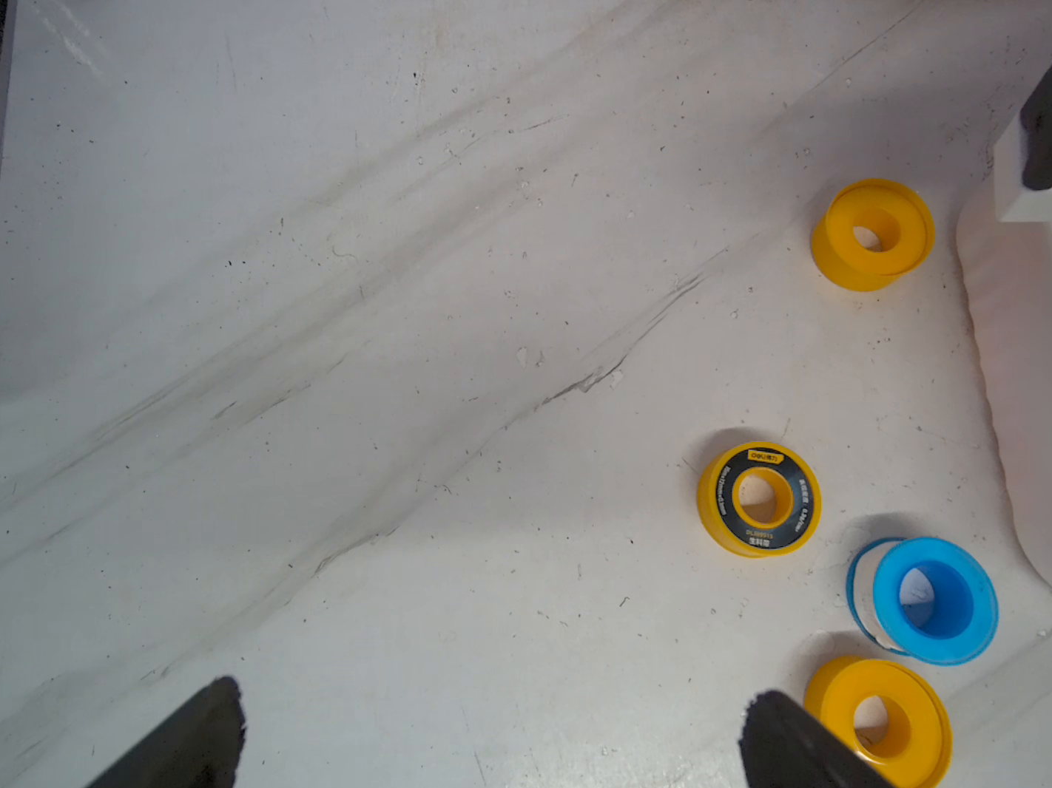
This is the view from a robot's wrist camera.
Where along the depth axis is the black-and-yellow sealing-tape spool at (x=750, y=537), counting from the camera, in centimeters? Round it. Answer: 25 centimeters
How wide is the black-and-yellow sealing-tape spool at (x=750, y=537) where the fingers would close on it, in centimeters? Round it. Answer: 6 centimeters
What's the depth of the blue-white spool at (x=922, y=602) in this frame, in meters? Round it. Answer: 0.25 meters
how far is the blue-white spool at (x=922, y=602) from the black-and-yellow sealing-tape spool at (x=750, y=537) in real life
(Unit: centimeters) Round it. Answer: 9 centimeters
